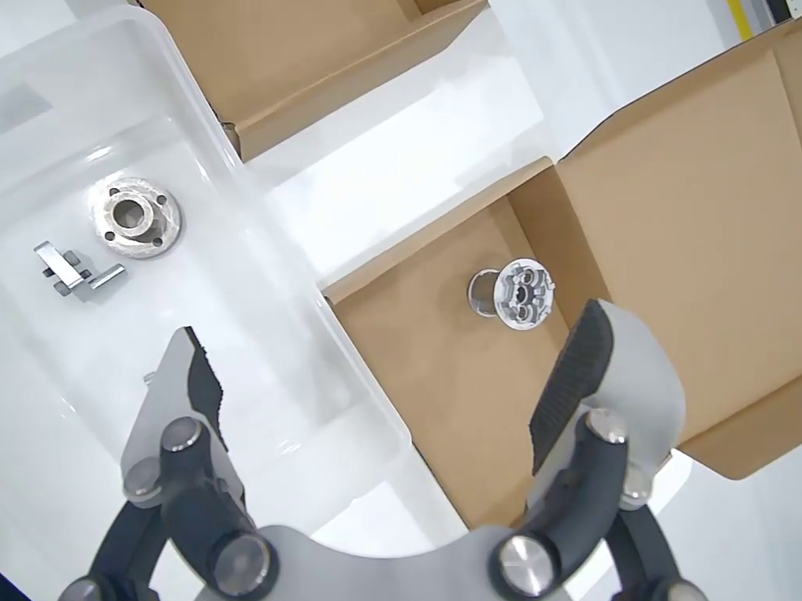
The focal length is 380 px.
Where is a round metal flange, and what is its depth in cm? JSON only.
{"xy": [135, 215], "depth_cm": 25.8}
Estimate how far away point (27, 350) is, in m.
0.246
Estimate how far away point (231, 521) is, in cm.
6.5
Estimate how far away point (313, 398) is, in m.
0.314
